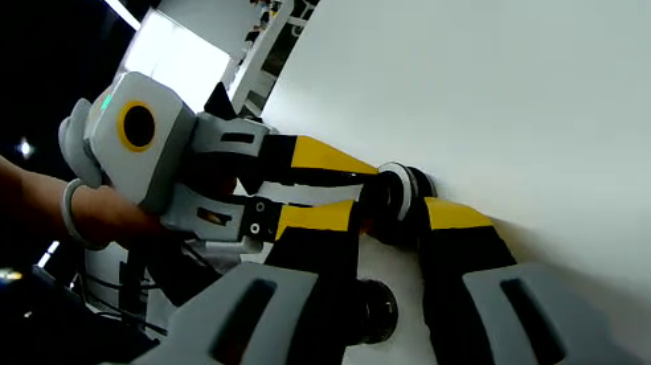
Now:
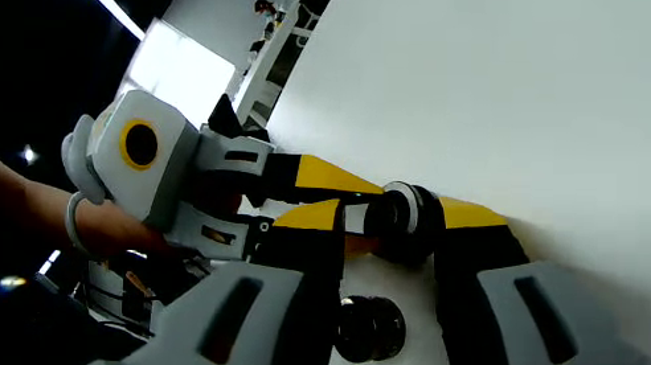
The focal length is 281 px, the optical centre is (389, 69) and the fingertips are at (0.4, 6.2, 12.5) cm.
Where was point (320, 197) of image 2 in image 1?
[317, 180]
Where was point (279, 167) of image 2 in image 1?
[275, 148]
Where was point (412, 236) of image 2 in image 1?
[403, 221]
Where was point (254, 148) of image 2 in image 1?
[251, 130]
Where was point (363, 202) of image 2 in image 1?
[357, 183]
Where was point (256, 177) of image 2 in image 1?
[252, 158]
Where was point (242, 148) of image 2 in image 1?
[239, 130]
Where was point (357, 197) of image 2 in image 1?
[352, 177]
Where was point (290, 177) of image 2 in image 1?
[286, 158]
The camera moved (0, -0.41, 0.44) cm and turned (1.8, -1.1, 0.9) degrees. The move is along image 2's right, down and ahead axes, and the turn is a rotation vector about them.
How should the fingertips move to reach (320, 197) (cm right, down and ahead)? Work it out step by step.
Same point in image 1: (317, 180)
Lens distortion: too large to triangulate
Estimated depth: about 13.2 cm
Right of the camera: about -3.5 cm
Down from the camera: about 6.7 cm
Offset = (right, down, depth) - fingertips = (-3.5, 6.7, 13.2) - (0.4, 6.2, 12.5) = (-3.9, 0.5, 0.7) cm
Between the fingers? maybe
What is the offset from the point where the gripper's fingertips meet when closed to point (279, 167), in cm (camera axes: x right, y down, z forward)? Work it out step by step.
Same point in image 1: (275, 148)
Lens distortion: too large to triangulate
Estimated depth: about 14.0 cm
Right of the camera: about -6.0 cm
Down from the camera: about 5.4 cm
Offset = (right, down, depth) - fingertips = (-6.0, 5.4, 14.0) - (0.4, 6.2, 12.5) = (-6.4, -0.8, 1.5) cm
Between the fingers? no
